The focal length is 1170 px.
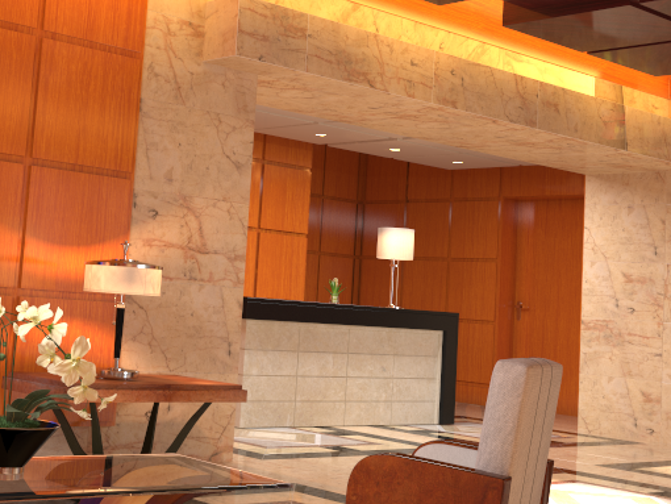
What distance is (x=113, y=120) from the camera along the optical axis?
7.39m

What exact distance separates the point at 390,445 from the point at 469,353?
18.8ft

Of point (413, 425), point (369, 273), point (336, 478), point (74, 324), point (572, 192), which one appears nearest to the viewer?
point (74, 324)

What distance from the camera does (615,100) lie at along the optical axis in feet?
38.3

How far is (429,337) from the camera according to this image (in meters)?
12.2

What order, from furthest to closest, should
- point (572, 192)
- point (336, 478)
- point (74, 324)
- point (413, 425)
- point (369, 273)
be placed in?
1. point (369, 273)
2. point (572, 192)
3. point (413, 425)
4. point (336, 478)
5. point (74, 324)

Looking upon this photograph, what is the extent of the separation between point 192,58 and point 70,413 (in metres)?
2.53

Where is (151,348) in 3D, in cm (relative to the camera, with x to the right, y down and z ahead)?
(-121, 64, 769)

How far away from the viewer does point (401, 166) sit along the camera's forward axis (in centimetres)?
1663

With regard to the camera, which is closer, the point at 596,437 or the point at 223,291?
the point at 223,291

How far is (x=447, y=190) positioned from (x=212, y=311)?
841cm

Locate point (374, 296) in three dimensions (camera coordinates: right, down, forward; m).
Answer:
(0.54, 0.63, 16.82)

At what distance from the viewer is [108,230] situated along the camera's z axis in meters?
7.38

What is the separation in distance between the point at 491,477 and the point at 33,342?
3745mm

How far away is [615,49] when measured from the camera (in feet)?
30.9

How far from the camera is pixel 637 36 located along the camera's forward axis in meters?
8.94

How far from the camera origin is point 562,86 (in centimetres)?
1104

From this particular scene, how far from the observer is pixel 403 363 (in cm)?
1188

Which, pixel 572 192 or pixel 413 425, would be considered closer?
pixel 413 425

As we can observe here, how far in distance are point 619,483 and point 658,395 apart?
3.71 m

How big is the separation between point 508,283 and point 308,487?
860cm

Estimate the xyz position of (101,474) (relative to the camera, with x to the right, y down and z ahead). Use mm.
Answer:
(-784, 745, 3915)

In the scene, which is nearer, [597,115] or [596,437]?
[597,115]
